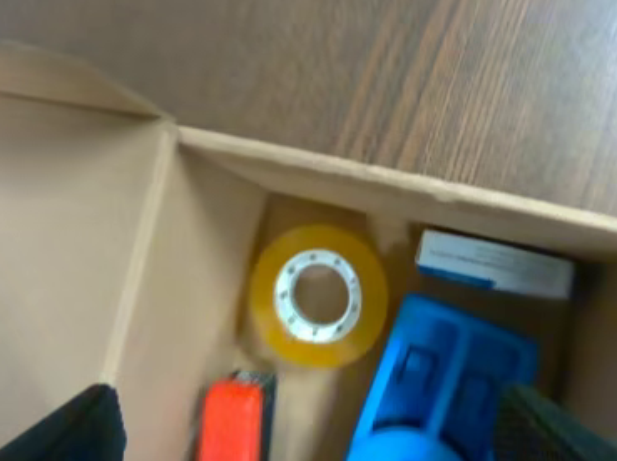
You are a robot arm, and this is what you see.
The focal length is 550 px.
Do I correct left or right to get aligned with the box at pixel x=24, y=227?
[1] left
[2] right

1

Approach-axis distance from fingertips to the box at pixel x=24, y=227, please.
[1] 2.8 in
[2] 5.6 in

1

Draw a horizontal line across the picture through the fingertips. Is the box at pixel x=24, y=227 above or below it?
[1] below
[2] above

2

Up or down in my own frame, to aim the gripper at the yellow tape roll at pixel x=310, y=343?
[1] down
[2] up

1

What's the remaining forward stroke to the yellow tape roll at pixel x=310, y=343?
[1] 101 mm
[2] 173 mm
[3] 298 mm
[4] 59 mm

1

